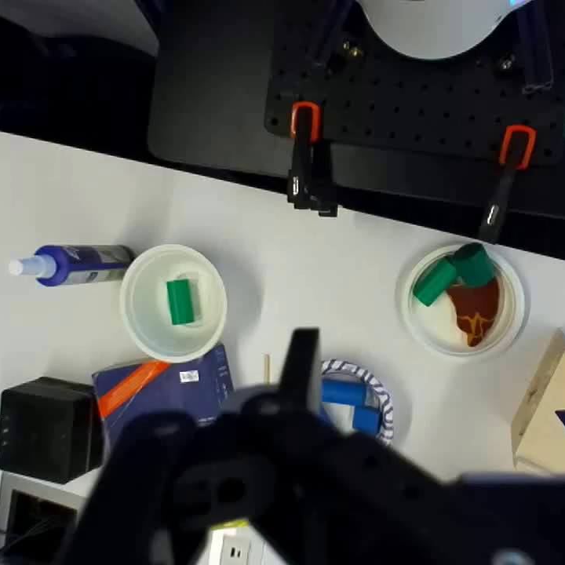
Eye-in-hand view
- real length of the bottle: 15.3 cm
- the bottle width, estimated: 4.9 cm
